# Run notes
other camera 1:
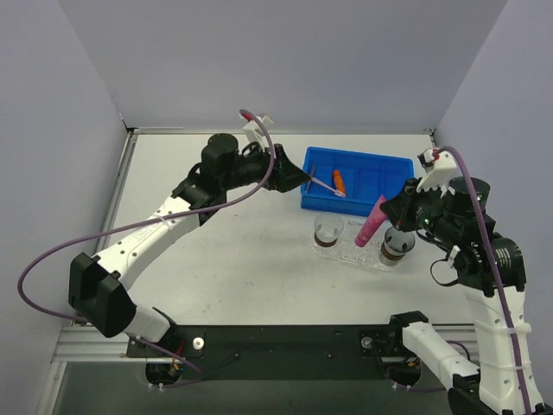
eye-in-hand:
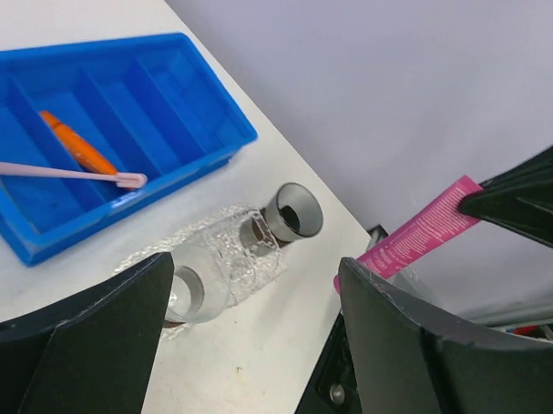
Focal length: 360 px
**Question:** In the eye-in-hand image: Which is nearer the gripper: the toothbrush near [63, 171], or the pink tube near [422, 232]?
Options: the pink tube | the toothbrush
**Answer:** the pink tube

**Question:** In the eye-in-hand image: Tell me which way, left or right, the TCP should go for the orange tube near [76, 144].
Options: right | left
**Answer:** left

